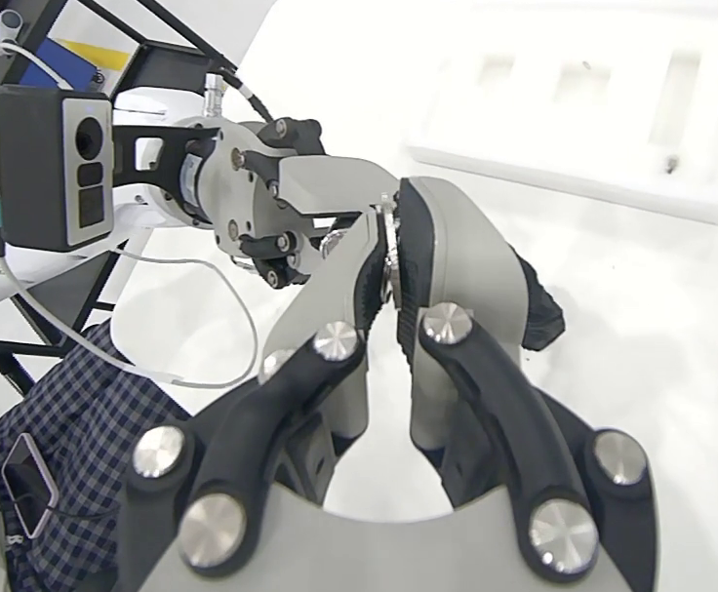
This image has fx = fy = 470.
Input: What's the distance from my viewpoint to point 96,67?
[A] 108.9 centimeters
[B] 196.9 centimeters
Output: [B]
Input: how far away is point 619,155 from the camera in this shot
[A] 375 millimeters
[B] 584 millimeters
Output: [A]
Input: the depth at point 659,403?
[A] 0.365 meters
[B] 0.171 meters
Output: [A]
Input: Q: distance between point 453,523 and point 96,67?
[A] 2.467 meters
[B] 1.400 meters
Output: [A]
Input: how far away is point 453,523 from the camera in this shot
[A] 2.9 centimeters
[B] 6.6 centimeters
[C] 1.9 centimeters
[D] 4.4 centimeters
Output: [B]
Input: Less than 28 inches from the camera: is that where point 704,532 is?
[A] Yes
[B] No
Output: [A]
